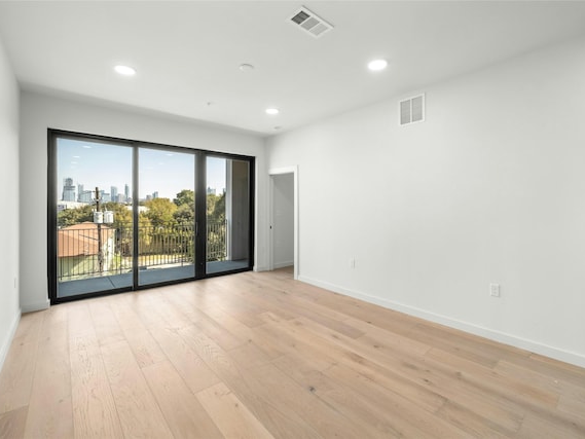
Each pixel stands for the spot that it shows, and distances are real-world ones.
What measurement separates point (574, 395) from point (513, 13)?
274 centimetres

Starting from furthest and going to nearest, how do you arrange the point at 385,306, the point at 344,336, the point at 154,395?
the point at 385,306, the point at 344,336, the point at 154,395

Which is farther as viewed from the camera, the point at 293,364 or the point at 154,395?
the point at 293,364

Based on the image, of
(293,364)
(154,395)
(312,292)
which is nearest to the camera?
(154,395)

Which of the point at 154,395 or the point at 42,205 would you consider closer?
the point at 154,395

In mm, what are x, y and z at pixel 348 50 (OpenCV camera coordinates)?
(505, -1521, 2660)

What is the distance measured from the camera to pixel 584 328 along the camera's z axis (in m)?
2.35

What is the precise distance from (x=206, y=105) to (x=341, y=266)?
3.01 metres

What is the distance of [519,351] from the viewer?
2.62 m

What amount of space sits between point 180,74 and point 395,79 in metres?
2.32

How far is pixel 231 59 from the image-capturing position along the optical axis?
2850mm

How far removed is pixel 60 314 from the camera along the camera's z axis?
3.66 m

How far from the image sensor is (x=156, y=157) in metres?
4.89

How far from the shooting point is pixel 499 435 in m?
1.65

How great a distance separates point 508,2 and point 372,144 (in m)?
2.05

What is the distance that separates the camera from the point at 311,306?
12.7ft

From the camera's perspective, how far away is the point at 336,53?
2720mm

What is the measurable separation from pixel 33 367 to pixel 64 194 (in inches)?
98.6

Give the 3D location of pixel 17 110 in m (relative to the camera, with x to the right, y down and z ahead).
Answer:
(-3.15, -1.25, 3.51)

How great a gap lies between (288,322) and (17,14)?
3.49m

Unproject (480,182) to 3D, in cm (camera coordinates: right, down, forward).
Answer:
(190, -37, 293)

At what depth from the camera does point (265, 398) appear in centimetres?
201

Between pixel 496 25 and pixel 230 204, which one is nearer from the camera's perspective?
pixel 496 25
